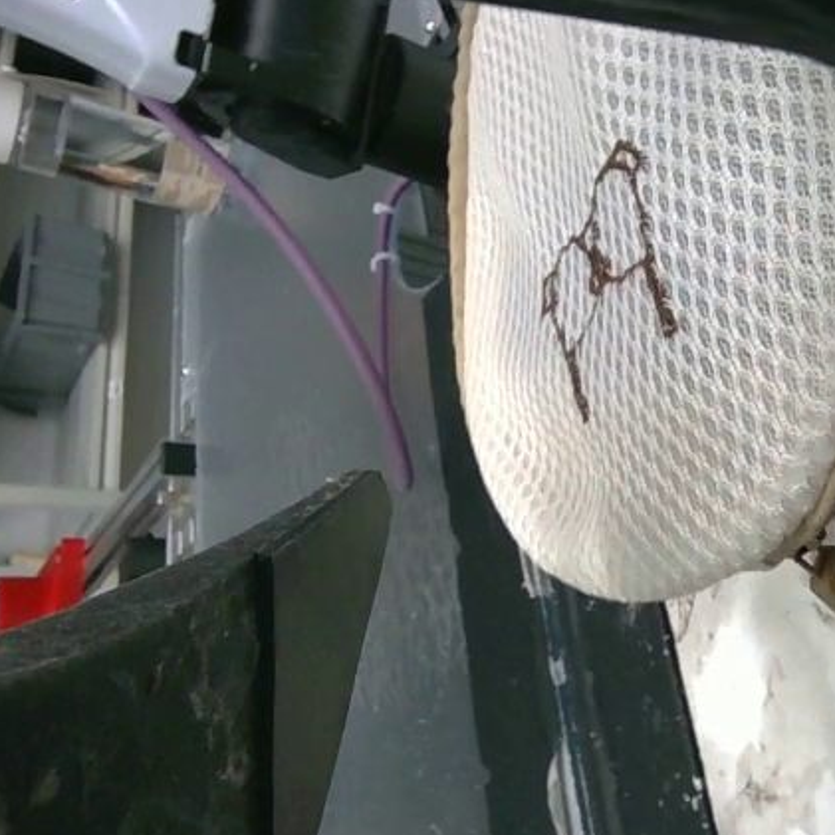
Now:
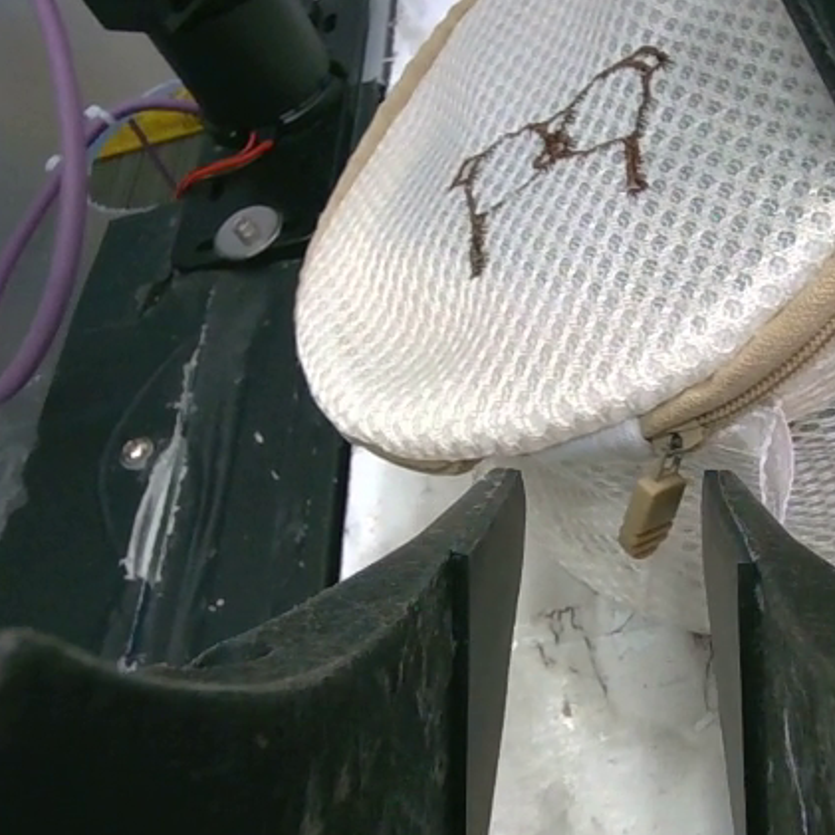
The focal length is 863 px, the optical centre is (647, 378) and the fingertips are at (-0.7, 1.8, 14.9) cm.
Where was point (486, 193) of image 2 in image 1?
[568, 324]
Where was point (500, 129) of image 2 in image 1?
[555, 243]
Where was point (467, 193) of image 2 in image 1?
[554, 323]
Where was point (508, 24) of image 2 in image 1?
[511, 130]
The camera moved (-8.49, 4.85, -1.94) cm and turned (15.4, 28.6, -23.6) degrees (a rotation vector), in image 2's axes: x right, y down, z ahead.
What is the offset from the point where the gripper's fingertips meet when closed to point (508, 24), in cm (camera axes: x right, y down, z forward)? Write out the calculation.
Same point in image 1: (511, 130)
Lens distortion: small
With the camera's turn undone = (511, 130) rotated by (-15.4, -28.6, 23.6) degrees = (110, 206)
Parallax in x = 110 - 508 = -398 px
Pixels from centre = 110 - 647 = -537 px
Depth = (focal length · move right - pixels from centre · move ahead) / parallax = (863 · (-8.49) - (-537) · (-1.94)) / (-398) = (-7326.87 - 1041.78) / (-398) = -8368.65 / (-398) = 21.0 cm
Right of the camera = (x - centre x) · depth / focal length = (508 - 647) · 21.0 / 863 = -3.4 cm
Down from the camera = (y - centre y) · depth / focal length = (24 - 378) · 21.0 / 863 = -8.6 cm
Offset = (right, down, depth) - fingertips = (-3.4, -8.6, 21.0) - (-0.7, 1.8, 14.9) = (-2.7, -10.4, 6.1) cm
Between the fingers? no
